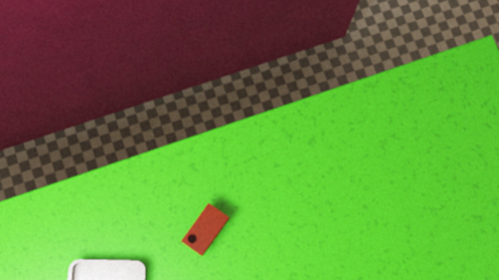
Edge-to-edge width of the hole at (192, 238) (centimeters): 1.4 cm
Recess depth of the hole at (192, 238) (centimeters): 1.9 cm
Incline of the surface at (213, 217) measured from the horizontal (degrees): 0 degrees
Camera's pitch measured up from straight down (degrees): 12 degrees
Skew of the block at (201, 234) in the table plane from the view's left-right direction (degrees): 55 degrees
